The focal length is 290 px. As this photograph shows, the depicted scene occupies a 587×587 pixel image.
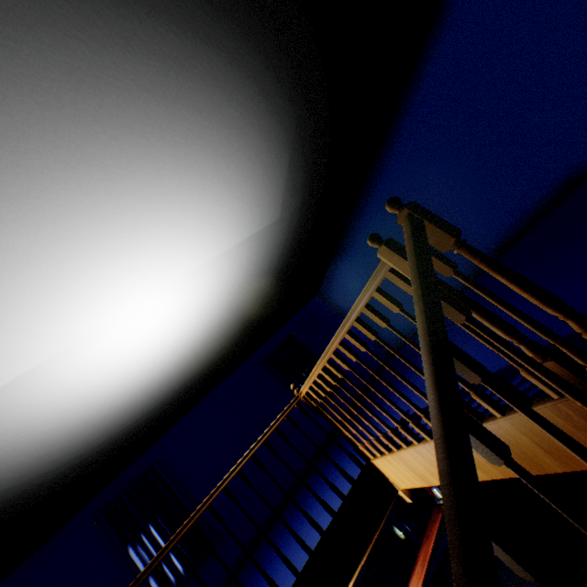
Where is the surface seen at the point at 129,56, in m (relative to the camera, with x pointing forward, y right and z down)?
(1.92, -1.07, -1.55)

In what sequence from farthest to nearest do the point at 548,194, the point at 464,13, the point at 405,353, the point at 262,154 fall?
the point at 405,353 > the point at 548,194 > the point at 464,13 > the point at 262,154

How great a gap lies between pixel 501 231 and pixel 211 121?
5565mm

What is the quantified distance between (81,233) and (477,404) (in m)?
3.44

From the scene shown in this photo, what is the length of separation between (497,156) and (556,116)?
835mm

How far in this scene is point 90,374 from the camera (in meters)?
3.65

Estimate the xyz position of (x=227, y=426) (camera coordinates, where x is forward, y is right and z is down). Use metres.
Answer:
(7.67, -1.74, 3.49)

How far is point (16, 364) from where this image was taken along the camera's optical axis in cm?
274

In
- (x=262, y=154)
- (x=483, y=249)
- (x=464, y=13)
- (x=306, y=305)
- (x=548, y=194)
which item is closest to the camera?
(x=262, y=154)

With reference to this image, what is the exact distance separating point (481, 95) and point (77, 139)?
18.6ft

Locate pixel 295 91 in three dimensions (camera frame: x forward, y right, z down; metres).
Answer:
(3.28, 0.03, -2.26)

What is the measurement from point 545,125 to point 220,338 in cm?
663

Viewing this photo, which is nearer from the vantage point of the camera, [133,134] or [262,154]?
[133,134]

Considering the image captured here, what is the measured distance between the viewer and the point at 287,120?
11.4ft

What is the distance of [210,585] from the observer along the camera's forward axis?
5.93 meters

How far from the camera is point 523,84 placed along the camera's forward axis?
4.36m

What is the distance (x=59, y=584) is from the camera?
5582mm

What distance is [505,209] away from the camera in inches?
211

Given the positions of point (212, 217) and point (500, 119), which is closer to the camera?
point (212, 217)

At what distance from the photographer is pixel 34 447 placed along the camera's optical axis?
12.2 feet

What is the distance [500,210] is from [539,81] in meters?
1.96

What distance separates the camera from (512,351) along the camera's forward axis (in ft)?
3.34

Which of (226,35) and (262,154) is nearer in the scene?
(226,35)
